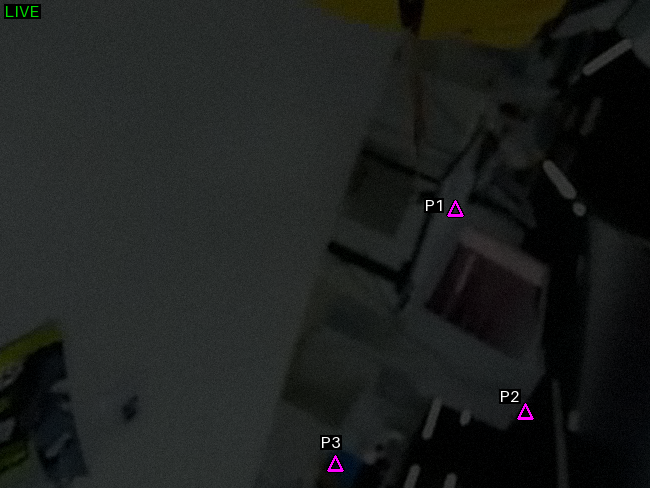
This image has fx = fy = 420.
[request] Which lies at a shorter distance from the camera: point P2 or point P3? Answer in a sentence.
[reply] Comparing how far point P2 and point P3 are from the camera, the nearer is point P3.
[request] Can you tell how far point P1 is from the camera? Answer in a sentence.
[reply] From the viewpoint of this photo, point P1 is 727 millimetres away.
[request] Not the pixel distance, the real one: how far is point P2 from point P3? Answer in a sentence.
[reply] Measured point to point, point P2 and point P3 are 2634 millimetres apart.
